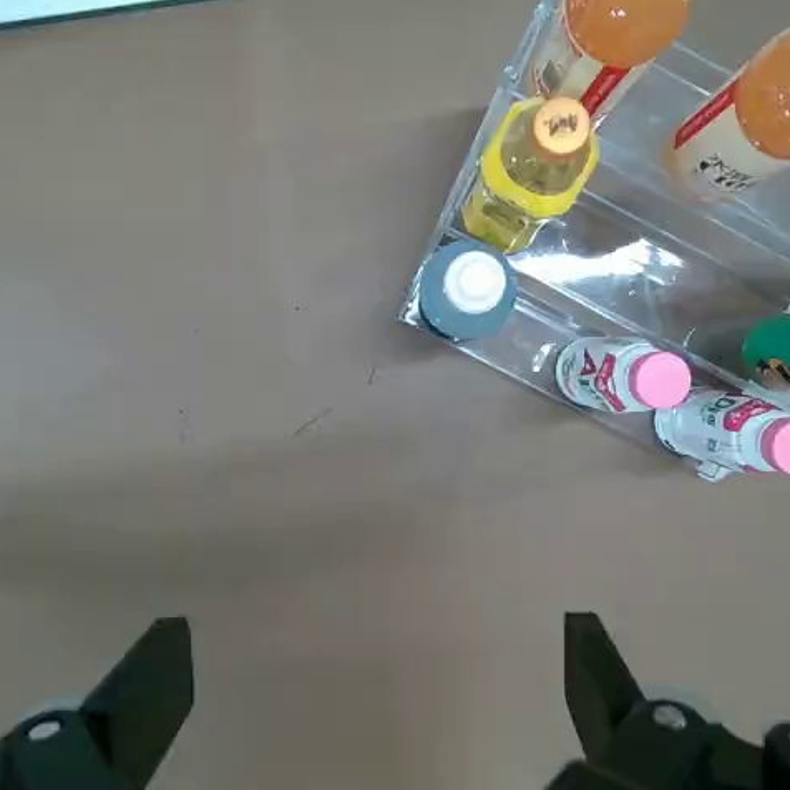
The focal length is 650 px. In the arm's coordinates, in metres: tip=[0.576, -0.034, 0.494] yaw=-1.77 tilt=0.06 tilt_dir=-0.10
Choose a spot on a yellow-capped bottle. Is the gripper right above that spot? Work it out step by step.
Yellow-capped bottle: at (540, 158)
Where the gripper would land: (415, 423)
Offset right in the picture ≈ 0.072 m
Offset up in the picture ≈ 0.165 m
Picture right, in the arm's axes = (cos(yaw), sin(yaw)) = (cos(-1.77), sin(-1.77)) = (-0.198, -0.980)
Picture up, in the arm's axes = (-sin(yaw), cos(yaw)) = (0.980, -0.198)
Move = offset right * picture right + offset up * picture up = 0.072 * (-0.198, -0.980) + 0.165 * (0.980, -0.198) = (0.147, -0.103) m
Target = tip + move = (0.576, -0.034) + (0.147, -0.103) = (0.723, -0.137) m
Length of the move = sqrt(0.147^2 + (-0.103)^2) = 0.179 m
Lined up (within 0.02 m)? 0.179 >= 0.02, so no
